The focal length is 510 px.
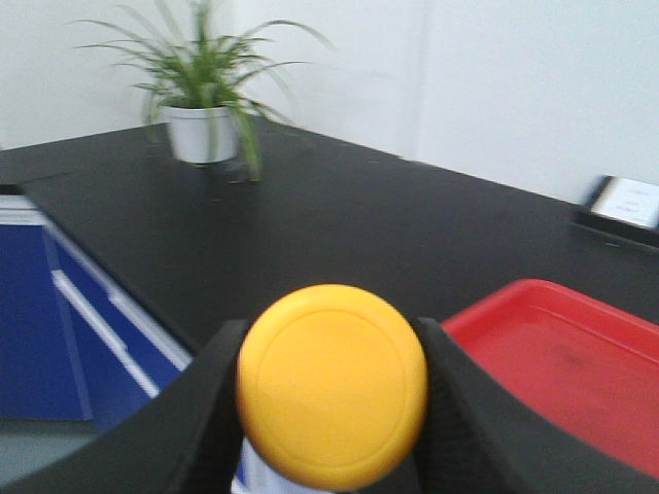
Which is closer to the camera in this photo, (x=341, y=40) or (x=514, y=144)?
(x=514, y=144)

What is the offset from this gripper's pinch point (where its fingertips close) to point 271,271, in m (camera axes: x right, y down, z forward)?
(-0.084, 0.029, 0.637)

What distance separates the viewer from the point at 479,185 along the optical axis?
1.087 m

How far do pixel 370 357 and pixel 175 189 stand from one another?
102.7 cm

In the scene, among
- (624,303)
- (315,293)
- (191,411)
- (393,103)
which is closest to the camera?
(191,411)

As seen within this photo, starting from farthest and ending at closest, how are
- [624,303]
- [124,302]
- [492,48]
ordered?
1. [492,48]
2. [124,302]
3. [624,303]

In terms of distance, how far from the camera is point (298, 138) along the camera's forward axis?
1.433 metres

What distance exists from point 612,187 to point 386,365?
93.6 cm

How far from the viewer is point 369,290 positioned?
708 millimetres

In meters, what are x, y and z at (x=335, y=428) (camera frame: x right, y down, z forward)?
(0.001, 0.037, 0.096)

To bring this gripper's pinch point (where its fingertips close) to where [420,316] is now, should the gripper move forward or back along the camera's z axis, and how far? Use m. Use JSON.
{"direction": "forward", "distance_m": 0.529}

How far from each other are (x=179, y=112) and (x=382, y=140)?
502 millimetres

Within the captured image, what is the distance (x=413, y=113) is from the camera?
1.218 meters

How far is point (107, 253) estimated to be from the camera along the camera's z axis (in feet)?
2.691

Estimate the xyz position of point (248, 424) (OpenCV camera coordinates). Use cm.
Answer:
(-1.5, 3.7, 9.8)

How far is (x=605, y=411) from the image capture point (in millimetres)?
497

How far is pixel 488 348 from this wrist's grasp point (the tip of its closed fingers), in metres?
0.509

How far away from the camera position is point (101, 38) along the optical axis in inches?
56.23

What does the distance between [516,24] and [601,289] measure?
1.778 feet

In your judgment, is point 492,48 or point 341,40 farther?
point 341,40

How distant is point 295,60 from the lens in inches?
58.29

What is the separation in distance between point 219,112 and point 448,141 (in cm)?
52.4

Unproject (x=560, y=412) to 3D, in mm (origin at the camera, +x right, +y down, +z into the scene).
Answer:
(223, 174, 496)

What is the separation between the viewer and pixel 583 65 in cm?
90.5

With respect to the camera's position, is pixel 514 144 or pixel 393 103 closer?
pixel 514 144

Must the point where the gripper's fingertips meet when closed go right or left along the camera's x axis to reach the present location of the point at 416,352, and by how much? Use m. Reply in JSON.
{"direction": "right", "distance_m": 0.017}

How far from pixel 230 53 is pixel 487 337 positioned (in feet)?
2.900
